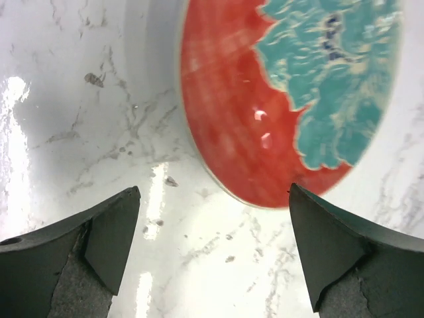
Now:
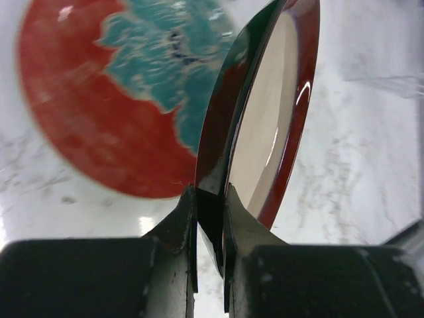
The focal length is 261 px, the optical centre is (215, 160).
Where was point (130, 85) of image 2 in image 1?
[272, 69]
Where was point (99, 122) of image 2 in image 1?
[231, 107]
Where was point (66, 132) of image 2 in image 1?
[201, 113]
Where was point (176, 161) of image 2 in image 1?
[285, 167]
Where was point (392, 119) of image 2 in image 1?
out of view
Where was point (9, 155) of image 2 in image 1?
[130, 119]
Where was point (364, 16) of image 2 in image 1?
out of view
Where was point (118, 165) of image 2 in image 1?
[236, 161]
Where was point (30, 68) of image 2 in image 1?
[192, 27]
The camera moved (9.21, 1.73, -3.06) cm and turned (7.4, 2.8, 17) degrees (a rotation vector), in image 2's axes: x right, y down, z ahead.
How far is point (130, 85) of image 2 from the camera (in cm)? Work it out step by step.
Same point in image 1: (272, 69)
Lens distortion: small
Without the rotation = (272, 69) rotated by (-7.4, -2.8, -17) degrees = (234, 95)
Disparity in x = 234 - 130 = 104 px
Pixels from centre = 234 - 215 = 19 px
Depth = (focal length · move right - pixels from centre · move ahead) / disparity = (261 · 9.21 - 19 · (-3.06)) / 104 = (2403.81 - (-58.14)) / 104 = 2461.95 / 104 = 23.7 cm
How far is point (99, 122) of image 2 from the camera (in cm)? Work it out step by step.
Same point in image 1: (231, 107)
Lens distortion: small
Without the rotation = (231, 107) rotated by (-7.4, -2.8, -17) degrees = (207, 140)
Disparity in x = 207 - 99 = 108 px
Pixels from centre = 207 - 215 = -8 px
Depth = (focal length · move right - pixels from centre · move ahead) / disparity = (261 · 9.21 - (-8) · (-3.06)) / 108 = (2403.81 - 24.48) / 108 = 2379.33 / 108 = 22.0 cm
